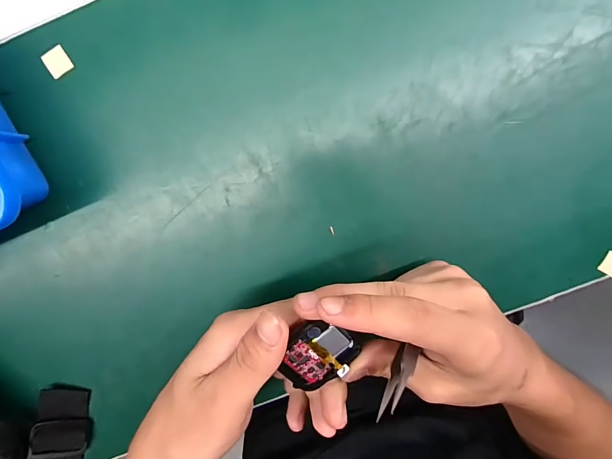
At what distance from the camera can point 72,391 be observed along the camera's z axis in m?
0.28

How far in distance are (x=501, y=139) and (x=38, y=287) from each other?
0.34 m

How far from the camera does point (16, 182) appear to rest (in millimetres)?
203

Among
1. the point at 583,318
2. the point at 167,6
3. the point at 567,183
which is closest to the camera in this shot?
the point at 167,6

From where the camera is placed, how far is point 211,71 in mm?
241

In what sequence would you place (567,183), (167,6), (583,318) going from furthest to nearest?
(583,318)
(567,183)
(167,6)

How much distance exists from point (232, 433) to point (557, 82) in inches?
11.41

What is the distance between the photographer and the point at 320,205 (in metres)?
0.26

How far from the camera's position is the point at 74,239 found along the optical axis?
0.26m

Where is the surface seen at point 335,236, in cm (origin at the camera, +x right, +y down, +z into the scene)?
(2.1, 0.5, 26.0)

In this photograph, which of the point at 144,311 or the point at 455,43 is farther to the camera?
the point at 144,311

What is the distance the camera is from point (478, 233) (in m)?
0.26

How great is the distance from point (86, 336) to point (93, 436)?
0.274ft

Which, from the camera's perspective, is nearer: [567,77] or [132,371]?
[567,77]

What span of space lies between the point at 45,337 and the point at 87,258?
7.1 cm

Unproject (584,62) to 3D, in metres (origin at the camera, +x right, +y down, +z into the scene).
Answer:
(0.180, -0.108, 0.242)

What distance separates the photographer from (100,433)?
0.28m

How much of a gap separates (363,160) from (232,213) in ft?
0.32

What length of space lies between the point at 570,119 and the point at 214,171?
24.1 cm

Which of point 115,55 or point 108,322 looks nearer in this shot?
point 115,55

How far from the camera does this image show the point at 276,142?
24.8cm

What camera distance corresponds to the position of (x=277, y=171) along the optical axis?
0.824 feet

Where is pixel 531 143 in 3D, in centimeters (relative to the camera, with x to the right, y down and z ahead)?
(15.2, -5.8, 25.1)
